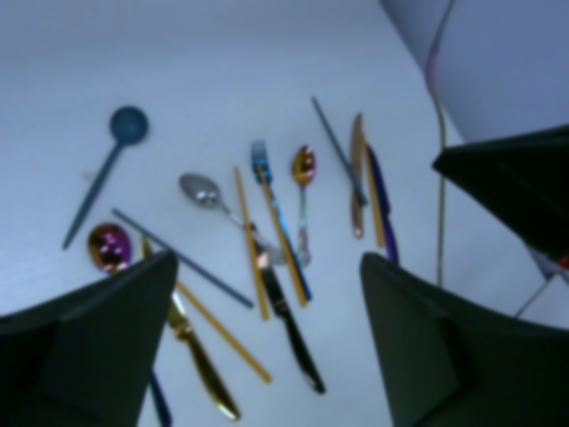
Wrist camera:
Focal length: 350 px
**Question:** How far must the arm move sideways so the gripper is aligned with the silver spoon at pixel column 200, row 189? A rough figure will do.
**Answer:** left 9 cm

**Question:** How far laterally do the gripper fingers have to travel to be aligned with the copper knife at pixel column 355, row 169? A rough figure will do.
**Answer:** right 12 cm

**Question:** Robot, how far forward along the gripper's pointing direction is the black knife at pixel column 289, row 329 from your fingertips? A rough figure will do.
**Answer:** 8 cm

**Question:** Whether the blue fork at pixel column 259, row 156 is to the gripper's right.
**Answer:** nope

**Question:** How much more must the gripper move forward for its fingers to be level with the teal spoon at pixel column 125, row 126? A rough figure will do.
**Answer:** 24 cm

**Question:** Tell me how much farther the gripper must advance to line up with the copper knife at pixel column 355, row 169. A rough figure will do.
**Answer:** 31 cm

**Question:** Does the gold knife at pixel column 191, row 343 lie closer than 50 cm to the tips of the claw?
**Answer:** yep

